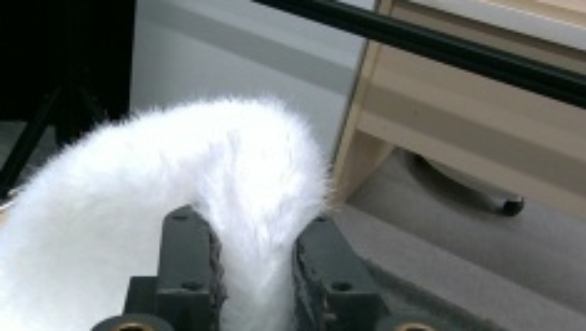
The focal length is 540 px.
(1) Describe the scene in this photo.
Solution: A dark gripper at the bottom has its two jaws on either side of some fluffy white material, which spreads off to the left. Behind it are a pale grey panel and light wood-coloured furniture, with a black bar crossing the upper right. A grey floor shows at the lower right.
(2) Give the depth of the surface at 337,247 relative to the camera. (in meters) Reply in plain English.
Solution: The surface at 337,247 has a depth from the camera of 0.10 m.
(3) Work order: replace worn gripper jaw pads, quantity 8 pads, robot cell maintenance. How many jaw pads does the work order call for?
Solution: 8 pads
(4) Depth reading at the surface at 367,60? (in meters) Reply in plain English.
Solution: The range from the camera to the surface at 367,60 is 1.40 m.
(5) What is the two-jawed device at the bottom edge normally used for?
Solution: Gripping and holding objects
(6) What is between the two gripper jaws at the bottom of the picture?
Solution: It is a piece of fluffy white material that looks like fur or plush.
